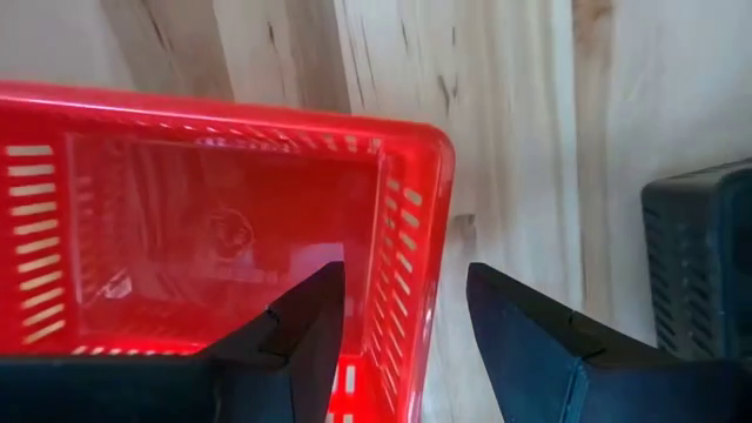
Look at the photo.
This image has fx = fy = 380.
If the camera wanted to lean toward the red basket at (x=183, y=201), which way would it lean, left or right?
Left.
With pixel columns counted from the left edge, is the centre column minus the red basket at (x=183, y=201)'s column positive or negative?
Positive.
